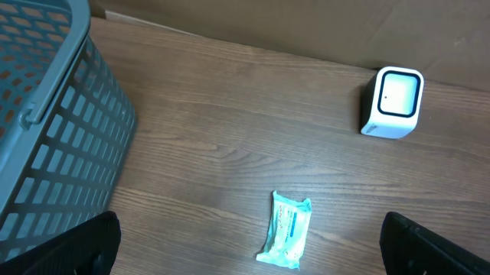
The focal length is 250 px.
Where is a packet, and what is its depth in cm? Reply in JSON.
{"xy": [281, 254], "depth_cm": 42.9}
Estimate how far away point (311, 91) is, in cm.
55.4
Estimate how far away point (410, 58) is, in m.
0.521
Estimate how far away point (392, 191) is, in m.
0.490
